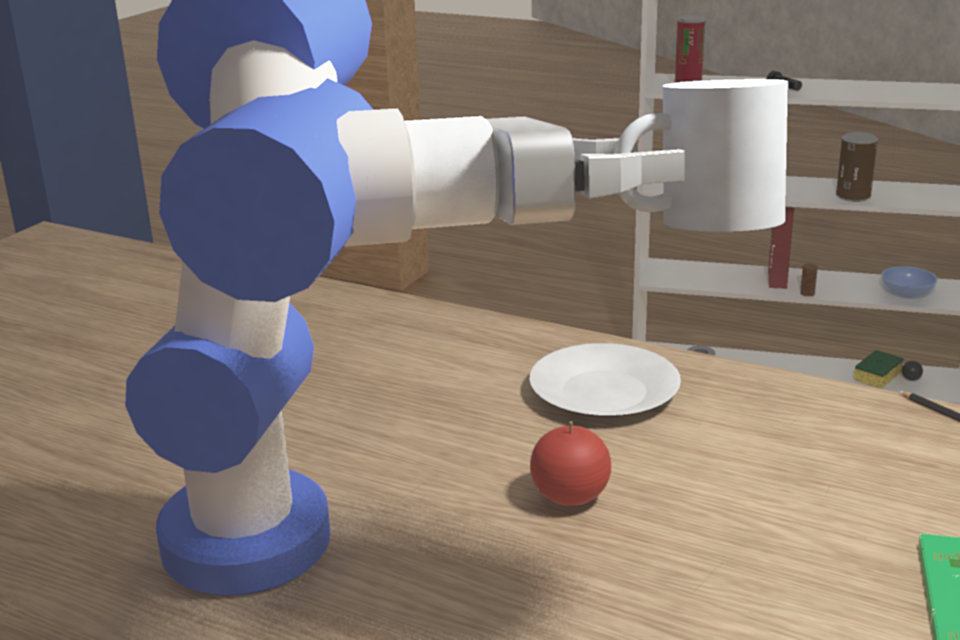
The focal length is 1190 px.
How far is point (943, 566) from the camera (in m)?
0.884
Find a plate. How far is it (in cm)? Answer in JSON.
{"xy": [605, 379], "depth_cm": 117.4}
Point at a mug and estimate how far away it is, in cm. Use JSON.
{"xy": [719, 154], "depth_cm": 71.2}
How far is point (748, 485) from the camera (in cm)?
100.8
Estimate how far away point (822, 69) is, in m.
4.378
